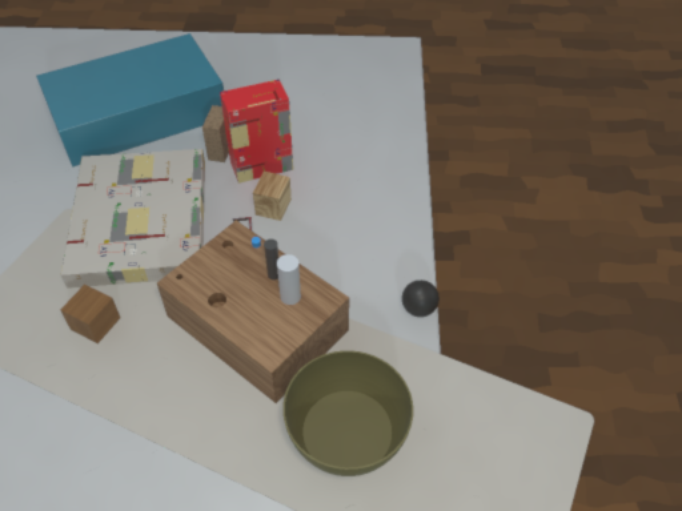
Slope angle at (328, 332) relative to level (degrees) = 90 deg
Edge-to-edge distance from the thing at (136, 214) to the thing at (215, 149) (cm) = 0.6 cm
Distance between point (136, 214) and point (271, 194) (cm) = 15.6 cm
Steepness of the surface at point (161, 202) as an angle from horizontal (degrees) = 0 deg
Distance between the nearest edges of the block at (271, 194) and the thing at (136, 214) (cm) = 6.1 cm
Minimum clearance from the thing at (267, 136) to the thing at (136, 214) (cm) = 3.2 cm
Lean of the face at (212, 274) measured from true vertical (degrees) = 90 deg
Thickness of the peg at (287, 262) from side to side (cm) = 2.0 cm
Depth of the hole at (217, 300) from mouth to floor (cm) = 1.6 cm
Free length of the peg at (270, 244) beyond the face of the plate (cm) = 4.8 cm
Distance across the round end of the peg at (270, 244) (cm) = 1.3 cm
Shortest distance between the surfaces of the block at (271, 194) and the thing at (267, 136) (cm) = 2.8 cm
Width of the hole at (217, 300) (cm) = 1.8 cm
